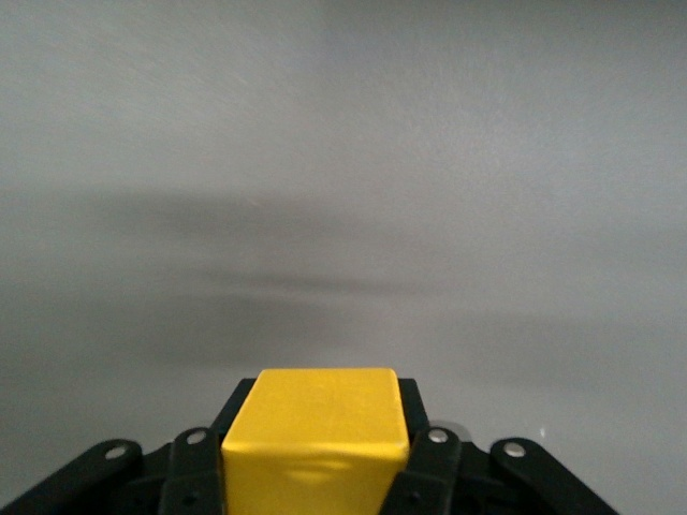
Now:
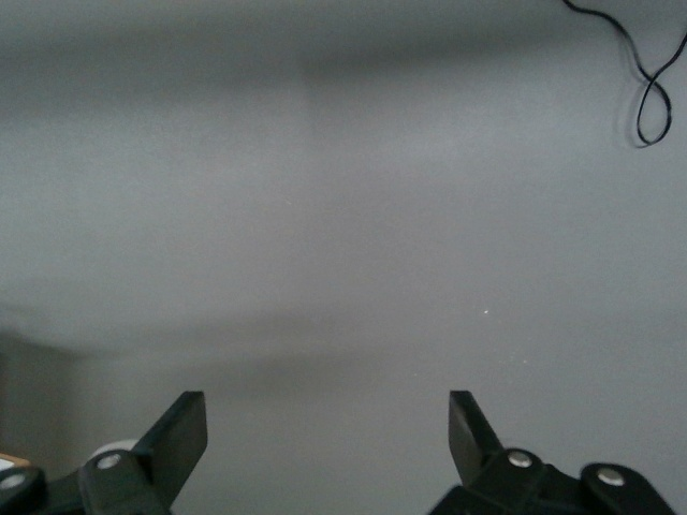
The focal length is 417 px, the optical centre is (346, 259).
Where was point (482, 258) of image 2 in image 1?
[570, 353]
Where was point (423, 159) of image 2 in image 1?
[524, 174]
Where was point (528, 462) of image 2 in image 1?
on the gripper
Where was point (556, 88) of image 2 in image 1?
out of view
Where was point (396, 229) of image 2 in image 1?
[446, 283]
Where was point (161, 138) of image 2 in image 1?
[27, 22]
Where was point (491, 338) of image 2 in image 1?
hidden
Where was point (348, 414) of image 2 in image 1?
out of view
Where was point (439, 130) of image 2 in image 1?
[567, 127]
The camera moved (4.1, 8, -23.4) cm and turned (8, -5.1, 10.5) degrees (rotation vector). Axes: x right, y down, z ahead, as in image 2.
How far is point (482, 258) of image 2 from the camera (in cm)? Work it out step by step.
Same point in image 1: (570, 353)
Lens distortion: small
Without the rotation = (570, 353) rotated by (-8, 5.1, -10.5) degrees = (650, 373)
Disparity in x = 650 - 482 = 168 px
Pixels from centre = 650 - 346 = 304 px
Depth = (focal length * move right - pixels from centre * move ahead) / disparity = (417 * 4.1 - 304 * (-23.4)) / 168 = (1709.7 - (-7113.6)) / 168 = 8823.3 / 168 = 52.5 cm
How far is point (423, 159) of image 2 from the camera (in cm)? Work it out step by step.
Same point in image 1: (524, 174)
Lens distortion: small
Without the rotation = (524, 174) rotated by (-8, 5.1, -10.5) degrees = (551, 196)
Disparity in x = 551 - 423 = 128 px
Pixels from centre = 551 - 346 = 205 px
Depth = (focal length * move right - pixels from centre * move ahead) / disparity = (417 * 4.1 - 205 * (-23.4)) / 128 = (1709.7 - (-4797)) / 128 = 6506.7 / 128 = 50.8 cm
